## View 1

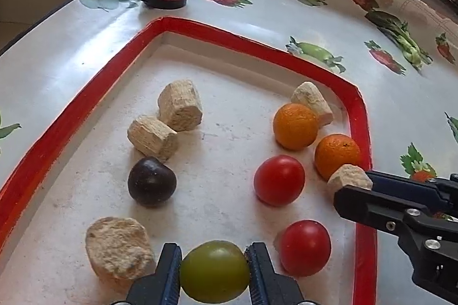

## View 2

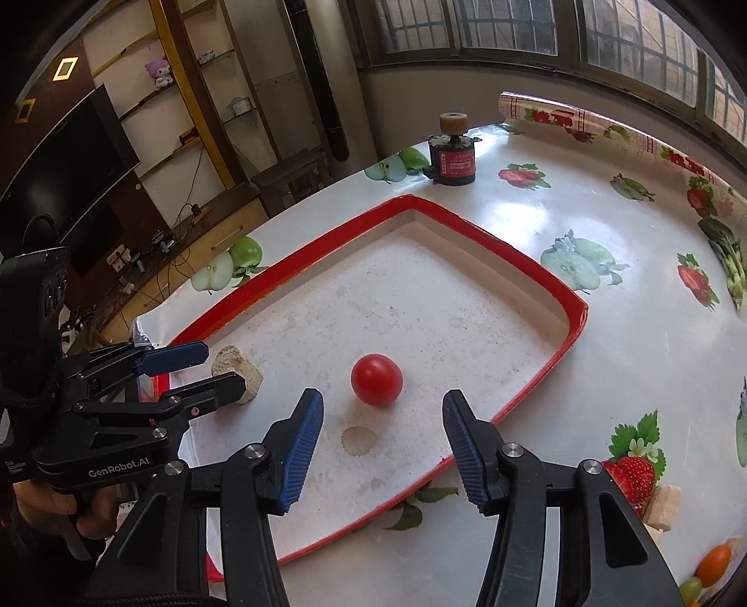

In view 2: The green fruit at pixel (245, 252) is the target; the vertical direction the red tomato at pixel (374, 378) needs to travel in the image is up.
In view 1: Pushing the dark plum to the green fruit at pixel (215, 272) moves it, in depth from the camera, closer
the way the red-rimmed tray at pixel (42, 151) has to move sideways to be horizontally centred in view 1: right.
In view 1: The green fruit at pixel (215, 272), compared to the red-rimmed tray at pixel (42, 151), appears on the right side in the image.
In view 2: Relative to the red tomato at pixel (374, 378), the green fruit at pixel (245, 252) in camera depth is farther.
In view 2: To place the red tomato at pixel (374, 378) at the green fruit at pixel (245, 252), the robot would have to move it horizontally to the left in the image.
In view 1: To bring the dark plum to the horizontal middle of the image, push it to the right.
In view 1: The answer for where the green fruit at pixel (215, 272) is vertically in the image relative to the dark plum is down.
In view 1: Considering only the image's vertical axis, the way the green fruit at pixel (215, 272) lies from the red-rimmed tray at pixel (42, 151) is down.
